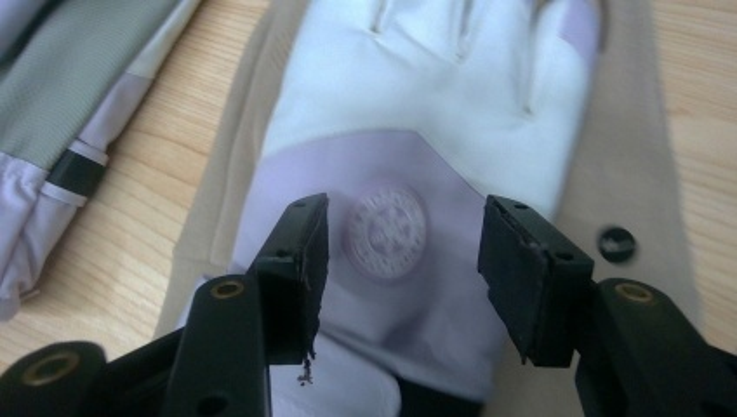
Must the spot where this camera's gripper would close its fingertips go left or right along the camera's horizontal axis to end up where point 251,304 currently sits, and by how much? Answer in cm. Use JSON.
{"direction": "left", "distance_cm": 2.9}

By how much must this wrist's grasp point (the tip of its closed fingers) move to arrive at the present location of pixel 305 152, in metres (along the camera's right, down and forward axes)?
(-0.028, -0.023, 0.001)

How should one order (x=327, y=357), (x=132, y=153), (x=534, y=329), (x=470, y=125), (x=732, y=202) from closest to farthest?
1. (x=534, y=329)
2. (x=327, y=357)
3. (x=470, y=125)
4. (x=732, y=202)
5. (x=132, y=153)

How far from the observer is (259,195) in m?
0.121

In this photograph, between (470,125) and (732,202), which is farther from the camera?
(732,202)

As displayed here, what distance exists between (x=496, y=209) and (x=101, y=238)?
0.567 ft

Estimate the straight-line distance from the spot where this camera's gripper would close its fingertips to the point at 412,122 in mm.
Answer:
33

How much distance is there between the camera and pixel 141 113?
182 millimetres

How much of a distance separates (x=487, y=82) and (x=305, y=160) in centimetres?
6.5

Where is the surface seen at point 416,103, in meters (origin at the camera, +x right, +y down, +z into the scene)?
(0.015, -0.032, 0.116)

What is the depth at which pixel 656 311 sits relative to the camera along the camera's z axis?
62 mm

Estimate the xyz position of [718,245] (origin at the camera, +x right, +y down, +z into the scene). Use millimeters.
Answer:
(136, 15, 146)

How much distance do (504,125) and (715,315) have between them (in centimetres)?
11.1

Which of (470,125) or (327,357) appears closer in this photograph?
(327,357)

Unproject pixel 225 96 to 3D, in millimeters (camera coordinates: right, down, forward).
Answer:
(-68, -53, 180)

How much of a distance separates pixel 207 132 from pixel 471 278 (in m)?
0.139

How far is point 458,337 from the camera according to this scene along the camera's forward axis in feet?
0.321

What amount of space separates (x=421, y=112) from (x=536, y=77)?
46 millimetres

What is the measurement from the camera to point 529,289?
0.072 m

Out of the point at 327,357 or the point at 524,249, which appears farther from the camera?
the point at 327,357

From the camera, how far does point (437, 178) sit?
109 millimetres

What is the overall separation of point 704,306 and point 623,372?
12.8 cm

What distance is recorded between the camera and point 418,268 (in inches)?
3.93

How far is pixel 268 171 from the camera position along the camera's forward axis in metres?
0.119

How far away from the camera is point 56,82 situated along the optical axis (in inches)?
6.22

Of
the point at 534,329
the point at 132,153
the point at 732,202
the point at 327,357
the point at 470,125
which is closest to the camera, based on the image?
the point at 534,329

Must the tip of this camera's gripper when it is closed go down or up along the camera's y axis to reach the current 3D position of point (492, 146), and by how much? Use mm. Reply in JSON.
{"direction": "up", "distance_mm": 26}
